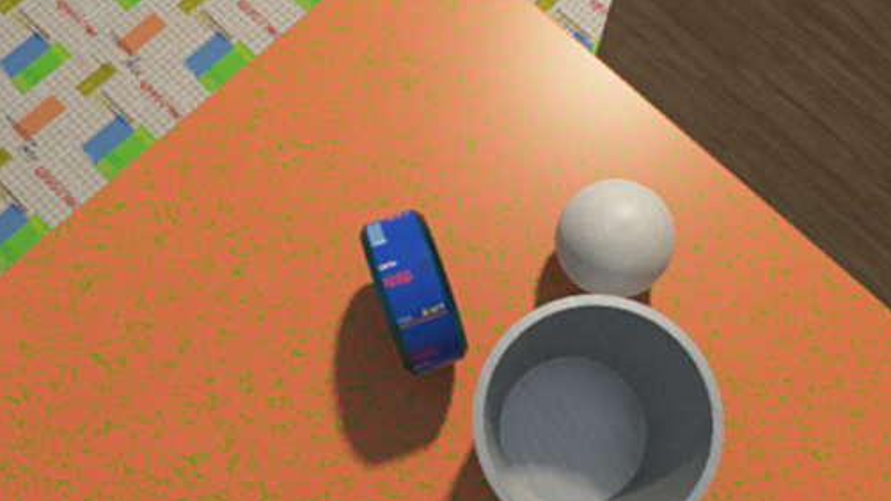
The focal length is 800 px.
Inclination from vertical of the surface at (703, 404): 6°
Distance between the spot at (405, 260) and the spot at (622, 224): 11.4 centimeters
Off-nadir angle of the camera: 16°
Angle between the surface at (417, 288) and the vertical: 77°
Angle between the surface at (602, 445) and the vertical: 90°
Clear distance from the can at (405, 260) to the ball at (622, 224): 6.5 centimeters
